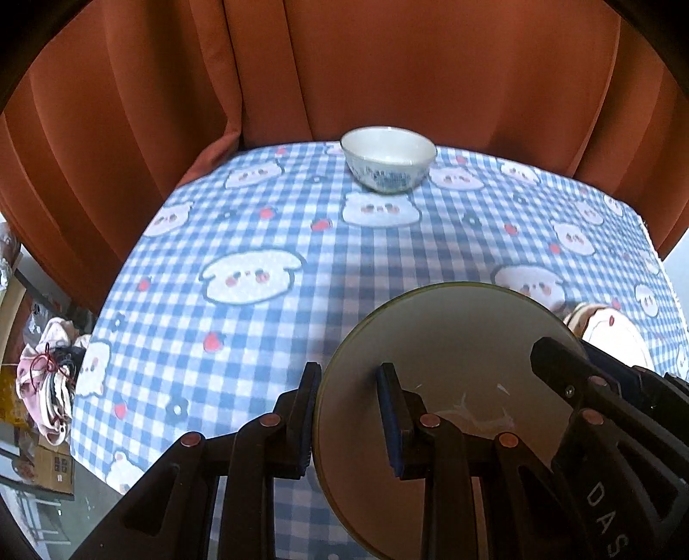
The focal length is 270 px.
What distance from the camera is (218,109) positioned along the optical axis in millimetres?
387

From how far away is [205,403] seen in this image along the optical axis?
198mm

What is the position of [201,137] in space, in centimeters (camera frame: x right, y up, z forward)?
(-32.3, 36.3, 43.9)

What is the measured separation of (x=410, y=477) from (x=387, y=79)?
49.4cm

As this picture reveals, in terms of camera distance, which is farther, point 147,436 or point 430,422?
point 147,436

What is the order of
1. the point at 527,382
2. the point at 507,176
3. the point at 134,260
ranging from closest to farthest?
1. the point at 527,382
2. the point at 134,260
3. the point at 507,176

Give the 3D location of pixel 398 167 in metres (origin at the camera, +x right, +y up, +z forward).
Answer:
(0.057, 0.150, 0.269)

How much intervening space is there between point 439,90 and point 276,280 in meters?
0.415

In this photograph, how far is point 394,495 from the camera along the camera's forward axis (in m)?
0.096

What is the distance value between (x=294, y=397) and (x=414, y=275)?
0.205 metres

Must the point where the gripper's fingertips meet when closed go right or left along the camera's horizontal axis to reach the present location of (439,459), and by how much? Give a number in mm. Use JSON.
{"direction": "right", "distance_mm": 25}

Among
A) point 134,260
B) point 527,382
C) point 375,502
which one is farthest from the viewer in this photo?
point 134,260

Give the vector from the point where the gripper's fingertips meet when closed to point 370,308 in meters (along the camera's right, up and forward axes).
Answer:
(0.023, 0.028, 0.117)

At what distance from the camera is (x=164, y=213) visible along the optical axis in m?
0.350

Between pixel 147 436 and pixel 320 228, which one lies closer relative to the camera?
pixel 147 436

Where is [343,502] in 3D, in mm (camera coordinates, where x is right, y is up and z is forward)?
(-1, -71, 74)

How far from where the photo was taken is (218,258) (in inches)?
11.32

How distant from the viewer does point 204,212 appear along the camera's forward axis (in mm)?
340

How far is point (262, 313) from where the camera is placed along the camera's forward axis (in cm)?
24.7

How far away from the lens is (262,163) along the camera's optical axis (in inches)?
16.01

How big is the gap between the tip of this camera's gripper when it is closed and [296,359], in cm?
10.2

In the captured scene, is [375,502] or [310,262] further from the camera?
[310,262]

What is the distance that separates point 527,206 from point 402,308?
0.395 meters

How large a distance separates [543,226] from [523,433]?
0.358 metres

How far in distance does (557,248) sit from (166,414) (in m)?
0.523

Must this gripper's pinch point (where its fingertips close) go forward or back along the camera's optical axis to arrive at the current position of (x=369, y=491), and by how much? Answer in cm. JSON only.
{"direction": "back", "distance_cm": 4.0}

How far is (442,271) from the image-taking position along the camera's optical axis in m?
0.271
